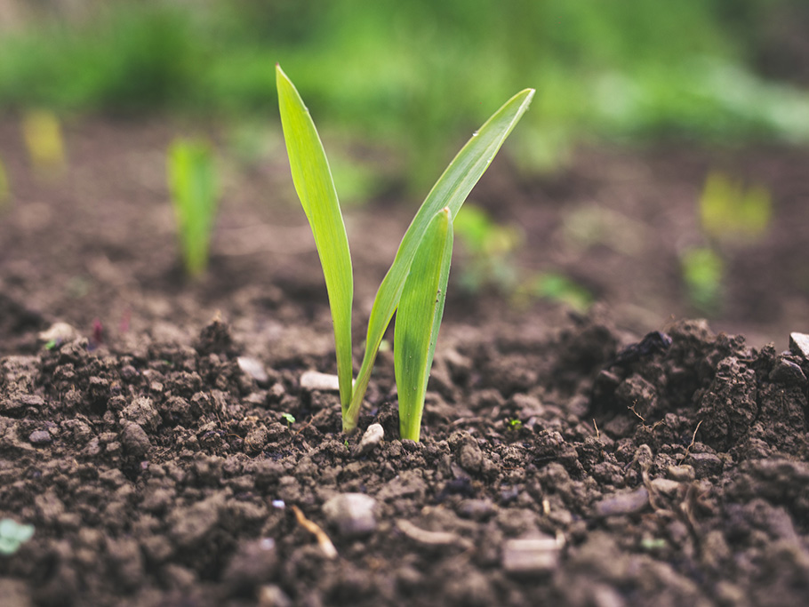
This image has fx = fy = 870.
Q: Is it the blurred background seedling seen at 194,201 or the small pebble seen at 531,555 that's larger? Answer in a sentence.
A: my pick is the blurred background seedling
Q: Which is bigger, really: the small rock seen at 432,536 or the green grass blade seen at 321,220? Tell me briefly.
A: Larger one: the green grass blade.
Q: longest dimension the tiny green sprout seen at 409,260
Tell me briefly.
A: close to 8.7 cm
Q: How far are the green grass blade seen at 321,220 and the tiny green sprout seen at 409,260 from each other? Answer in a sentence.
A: They're about 2.1 cm apart.
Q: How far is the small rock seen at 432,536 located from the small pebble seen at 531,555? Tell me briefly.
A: roughly 2.0 cm
